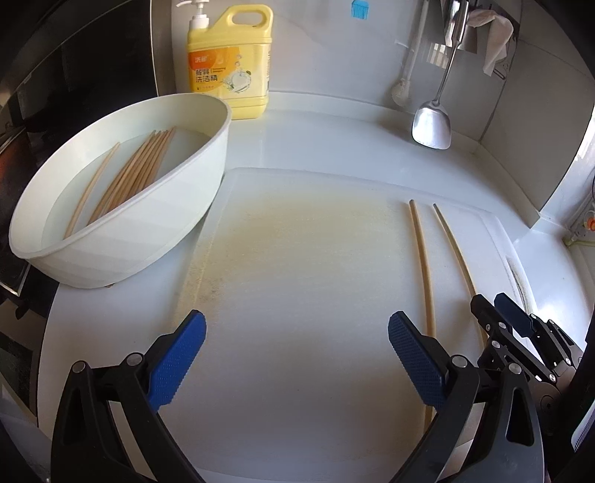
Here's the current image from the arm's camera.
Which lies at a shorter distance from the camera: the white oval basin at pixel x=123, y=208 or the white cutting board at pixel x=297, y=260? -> white oval basin
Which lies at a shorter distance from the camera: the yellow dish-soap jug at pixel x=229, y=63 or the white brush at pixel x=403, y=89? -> yellow dish-soap jug
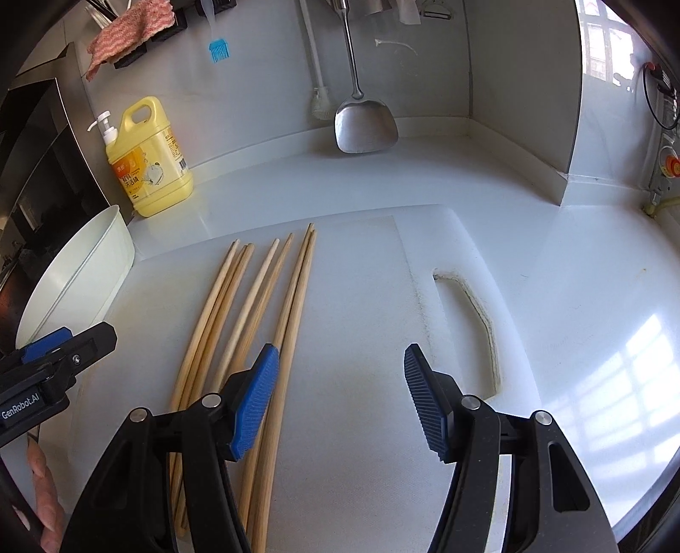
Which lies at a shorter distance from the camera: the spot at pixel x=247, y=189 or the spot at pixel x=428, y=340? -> spot at pixel x=428, y=340
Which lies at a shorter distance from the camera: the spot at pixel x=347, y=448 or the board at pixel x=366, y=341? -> spot at pixel x=347, y=448
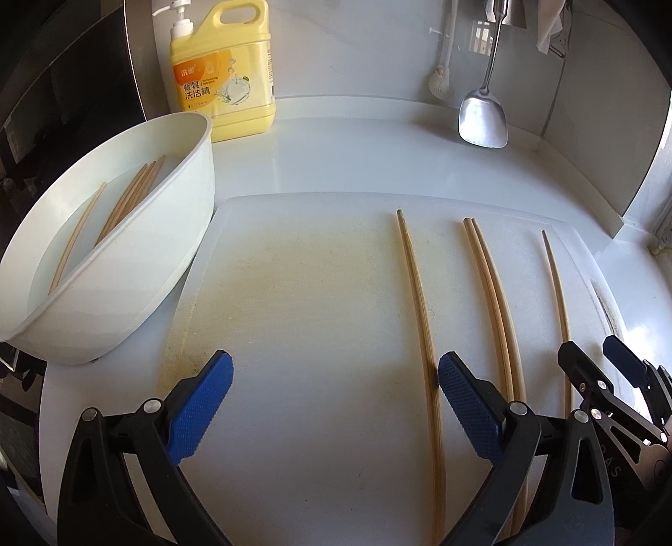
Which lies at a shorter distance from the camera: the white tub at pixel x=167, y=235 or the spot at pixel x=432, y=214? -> white tub at pixel x=167, y=235
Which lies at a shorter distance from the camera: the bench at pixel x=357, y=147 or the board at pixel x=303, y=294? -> board
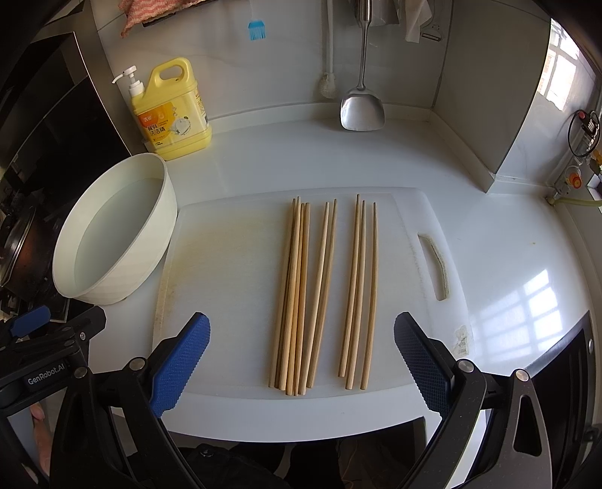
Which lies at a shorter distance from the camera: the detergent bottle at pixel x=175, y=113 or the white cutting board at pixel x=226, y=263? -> white cutting board
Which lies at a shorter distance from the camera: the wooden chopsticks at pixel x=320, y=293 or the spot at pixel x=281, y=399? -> spot at pixel x=281, y=399
